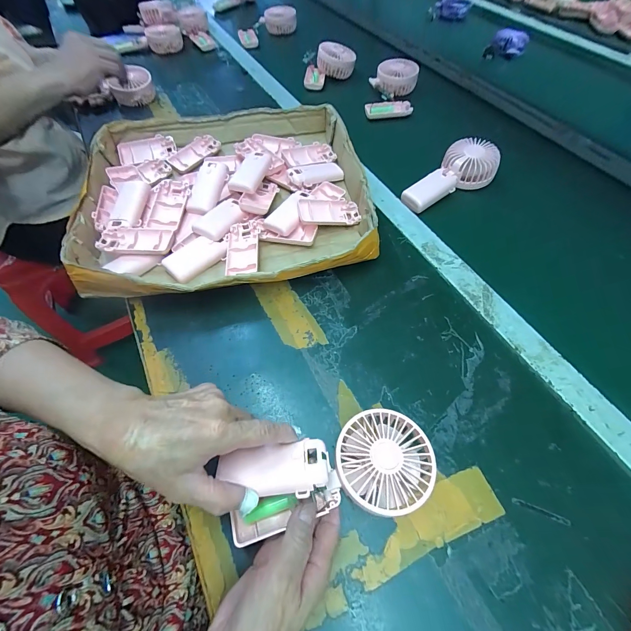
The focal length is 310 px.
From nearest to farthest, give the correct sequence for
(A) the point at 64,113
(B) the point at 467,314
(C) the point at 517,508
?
(C) the point at 517,508 < (B) the point at 467,314 < (A) the point at 64,113

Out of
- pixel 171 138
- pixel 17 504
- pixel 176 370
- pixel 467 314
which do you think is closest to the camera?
pixel 17 504

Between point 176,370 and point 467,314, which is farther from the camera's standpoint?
point 467,314

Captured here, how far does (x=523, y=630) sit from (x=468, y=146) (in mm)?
616

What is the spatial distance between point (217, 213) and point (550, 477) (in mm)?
513

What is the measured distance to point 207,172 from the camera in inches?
19.31

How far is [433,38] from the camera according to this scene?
1.039 m

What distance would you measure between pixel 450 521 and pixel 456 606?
5.9cm

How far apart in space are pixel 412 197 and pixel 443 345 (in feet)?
0.841

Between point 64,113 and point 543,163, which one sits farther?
point 64,113

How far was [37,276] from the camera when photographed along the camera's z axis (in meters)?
0.891

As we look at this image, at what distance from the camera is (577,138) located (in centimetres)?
58.7

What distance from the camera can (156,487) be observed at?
0.720 ft

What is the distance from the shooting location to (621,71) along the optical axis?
2.598 feet

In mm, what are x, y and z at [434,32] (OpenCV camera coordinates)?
(396, -938, 1032)

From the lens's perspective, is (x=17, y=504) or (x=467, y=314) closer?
(x=17, y=504)

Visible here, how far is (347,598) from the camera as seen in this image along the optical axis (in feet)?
0.855

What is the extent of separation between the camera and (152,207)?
47.2 cm

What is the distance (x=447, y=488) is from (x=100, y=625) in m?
0.285

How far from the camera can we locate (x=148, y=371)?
36.2 centimetres

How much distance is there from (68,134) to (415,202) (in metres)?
0.868

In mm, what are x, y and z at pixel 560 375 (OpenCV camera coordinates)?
(278, 69, 354)

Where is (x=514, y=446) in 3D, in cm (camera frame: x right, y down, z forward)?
(20.5, 13.5, 32.1)
